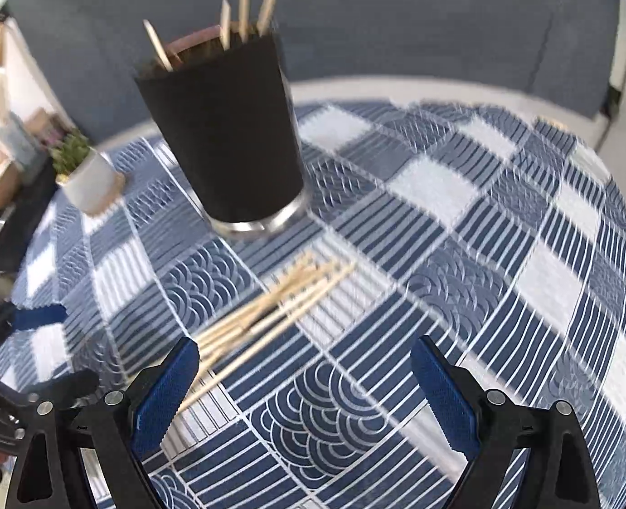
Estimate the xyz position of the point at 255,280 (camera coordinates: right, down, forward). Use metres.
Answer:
(-0.046, 0.021, 0.221)

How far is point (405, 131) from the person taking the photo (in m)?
0.302

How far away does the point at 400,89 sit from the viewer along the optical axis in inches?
14.36

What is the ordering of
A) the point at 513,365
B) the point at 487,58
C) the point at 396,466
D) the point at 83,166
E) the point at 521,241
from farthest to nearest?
the point at 487,58
the point at 83,166
the point at 521,241
the point at 513,365
the point at 396,466

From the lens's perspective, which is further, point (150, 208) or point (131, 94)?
point (131, 94)

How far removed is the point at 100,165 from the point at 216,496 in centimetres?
38.6

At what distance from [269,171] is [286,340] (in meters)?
0.124

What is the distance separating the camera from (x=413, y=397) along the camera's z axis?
0.527ft

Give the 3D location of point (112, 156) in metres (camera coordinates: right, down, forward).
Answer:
(-0.351, -0.178, 0.378)

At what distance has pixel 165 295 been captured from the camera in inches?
8.75

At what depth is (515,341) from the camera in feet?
0.546

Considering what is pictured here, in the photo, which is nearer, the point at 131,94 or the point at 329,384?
the point at 329,384

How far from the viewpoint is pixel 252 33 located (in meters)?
0.164

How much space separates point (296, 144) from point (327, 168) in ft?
0.243

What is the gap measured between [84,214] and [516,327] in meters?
0.529

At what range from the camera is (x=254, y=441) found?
6.11 inches

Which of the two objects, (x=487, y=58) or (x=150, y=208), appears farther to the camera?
(x=487, y=58)

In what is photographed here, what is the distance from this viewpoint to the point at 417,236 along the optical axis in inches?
8.87

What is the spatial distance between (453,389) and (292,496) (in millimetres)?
143

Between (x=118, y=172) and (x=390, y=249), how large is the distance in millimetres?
407

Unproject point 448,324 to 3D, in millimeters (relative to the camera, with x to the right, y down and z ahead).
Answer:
(100, 50, 183)

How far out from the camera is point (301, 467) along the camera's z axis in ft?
0.469

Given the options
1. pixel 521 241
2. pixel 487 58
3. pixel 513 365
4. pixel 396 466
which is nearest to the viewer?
pixel 396 466
